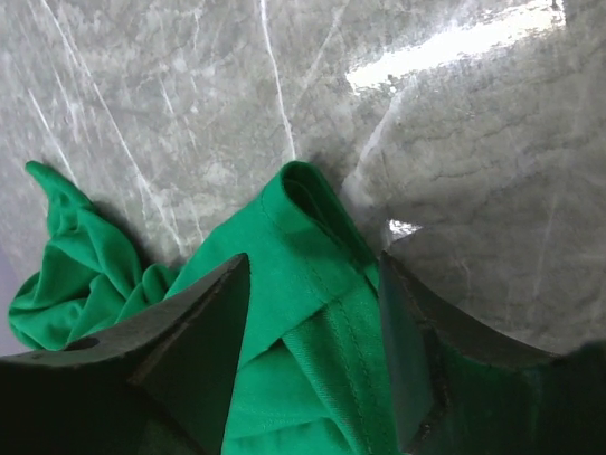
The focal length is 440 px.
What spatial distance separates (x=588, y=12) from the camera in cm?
8.2

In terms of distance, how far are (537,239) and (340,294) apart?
6.6 centimetres

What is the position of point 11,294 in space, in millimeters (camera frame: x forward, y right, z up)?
(743, -474, -109)

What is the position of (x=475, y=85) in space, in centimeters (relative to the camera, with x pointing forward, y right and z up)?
(10.3, 4.2, 3.5)

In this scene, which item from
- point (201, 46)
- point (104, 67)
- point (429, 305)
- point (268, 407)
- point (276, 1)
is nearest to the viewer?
point (429, 305)

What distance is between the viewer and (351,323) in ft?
0.503

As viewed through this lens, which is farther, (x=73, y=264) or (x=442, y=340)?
(x=73, y=264)

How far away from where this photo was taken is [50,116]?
1.030 feet

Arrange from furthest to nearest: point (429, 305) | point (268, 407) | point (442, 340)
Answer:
point (268, 407), point (429, 305), point (442, 340)

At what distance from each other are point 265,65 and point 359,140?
0.145 feet

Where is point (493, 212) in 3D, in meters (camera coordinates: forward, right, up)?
(0.114, 0.051, 0.004)

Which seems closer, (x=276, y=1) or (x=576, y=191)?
(x=576, y=191)

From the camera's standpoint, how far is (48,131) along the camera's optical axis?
330mm

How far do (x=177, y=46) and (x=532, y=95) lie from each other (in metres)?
0.141

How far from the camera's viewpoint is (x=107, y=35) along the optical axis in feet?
0.701

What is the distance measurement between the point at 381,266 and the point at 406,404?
49 millimetres

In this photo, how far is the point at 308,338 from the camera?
15.9 centimetres

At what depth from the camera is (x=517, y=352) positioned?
68mm

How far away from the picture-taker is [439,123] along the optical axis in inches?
4.50

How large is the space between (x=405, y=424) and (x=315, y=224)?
0.068 meters

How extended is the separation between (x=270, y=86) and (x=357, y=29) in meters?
0.043

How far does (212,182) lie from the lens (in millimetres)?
204
